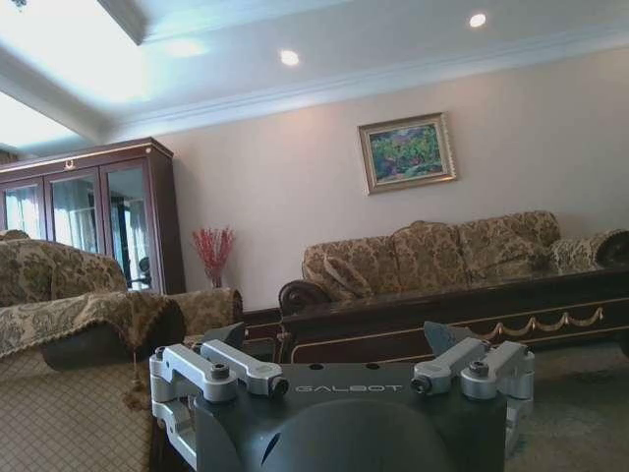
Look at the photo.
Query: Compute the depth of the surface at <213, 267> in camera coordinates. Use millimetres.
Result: 3195
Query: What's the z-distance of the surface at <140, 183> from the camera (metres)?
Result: 3.127
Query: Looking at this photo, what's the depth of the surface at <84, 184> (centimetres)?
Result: 317.4
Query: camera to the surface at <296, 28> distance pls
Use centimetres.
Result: 271.6
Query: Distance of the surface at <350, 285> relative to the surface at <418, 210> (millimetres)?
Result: 1121
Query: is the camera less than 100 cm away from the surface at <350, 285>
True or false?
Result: false
